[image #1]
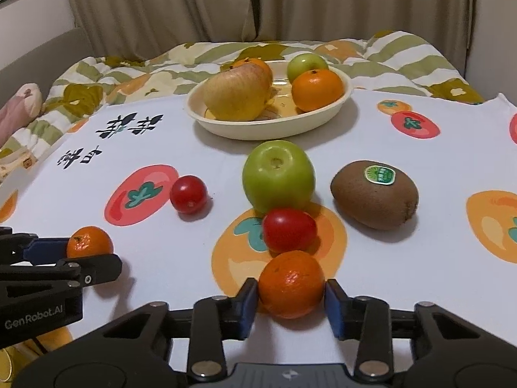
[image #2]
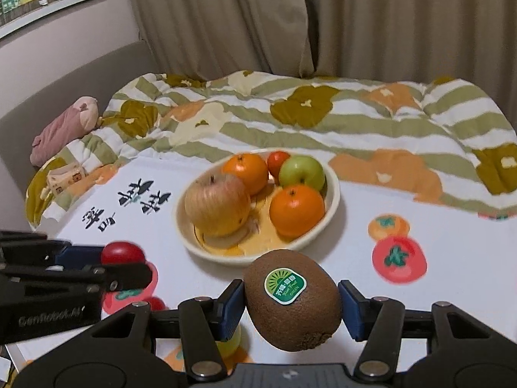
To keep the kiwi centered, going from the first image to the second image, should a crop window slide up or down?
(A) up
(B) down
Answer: B
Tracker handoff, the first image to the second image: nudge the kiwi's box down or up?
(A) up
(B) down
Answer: B
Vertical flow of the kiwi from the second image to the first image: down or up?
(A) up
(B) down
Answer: A
